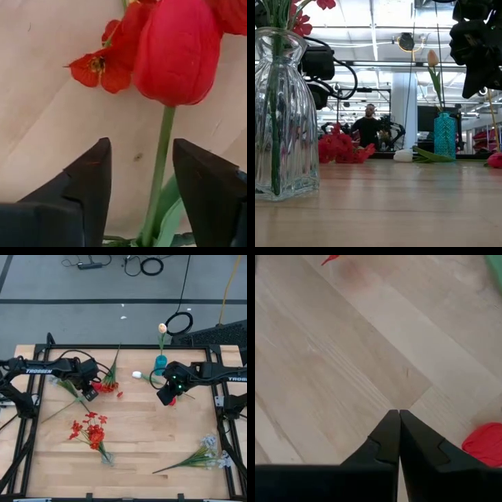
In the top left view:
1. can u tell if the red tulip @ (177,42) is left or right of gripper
right
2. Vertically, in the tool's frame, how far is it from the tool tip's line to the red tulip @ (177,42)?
up by 0.048 m
